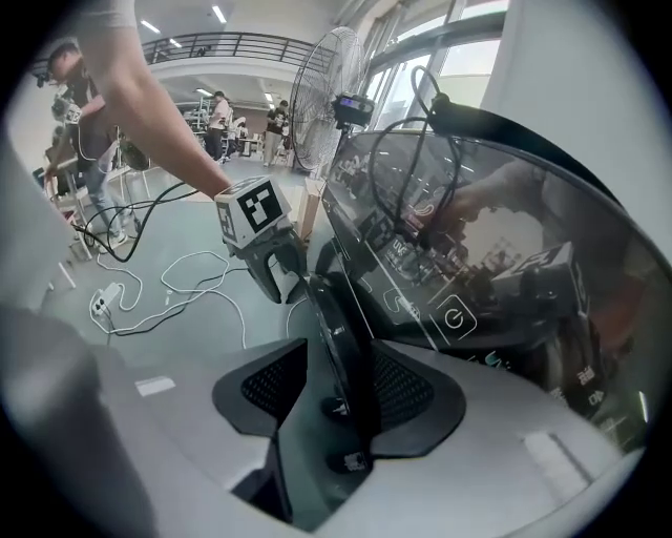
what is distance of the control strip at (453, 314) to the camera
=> 61mm
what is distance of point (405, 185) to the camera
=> 94mm
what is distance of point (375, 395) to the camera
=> 80mm
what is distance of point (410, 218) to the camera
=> 91mm
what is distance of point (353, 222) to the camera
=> 143mm
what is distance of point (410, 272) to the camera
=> 100mm
